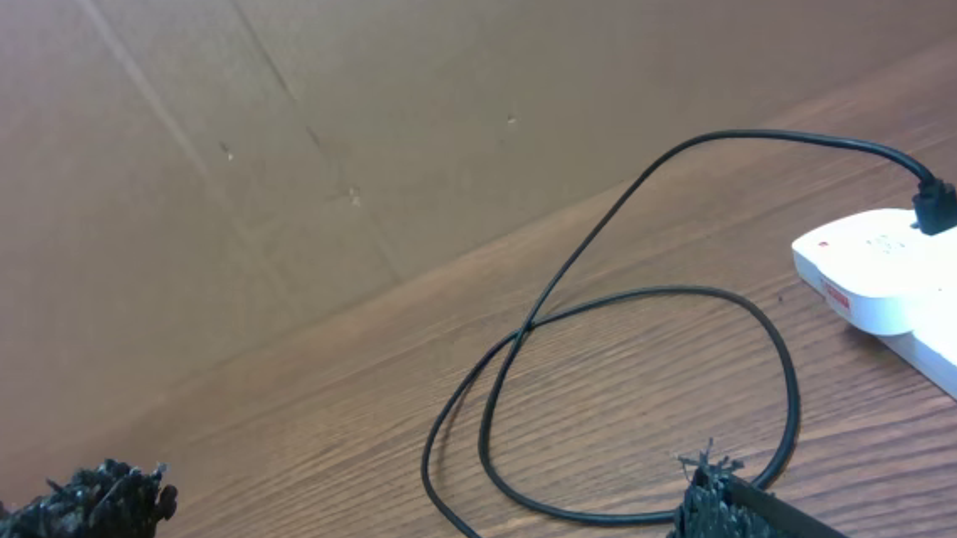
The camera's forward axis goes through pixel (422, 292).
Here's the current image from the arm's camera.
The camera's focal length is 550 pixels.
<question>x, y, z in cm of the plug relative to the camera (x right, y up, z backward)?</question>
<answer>(22.5, 3.7, -23.6)</answer>
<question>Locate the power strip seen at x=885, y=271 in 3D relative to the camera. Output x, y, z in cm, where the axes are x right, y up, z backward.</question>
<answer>(21.4, 1.0, -25.0)</answer>
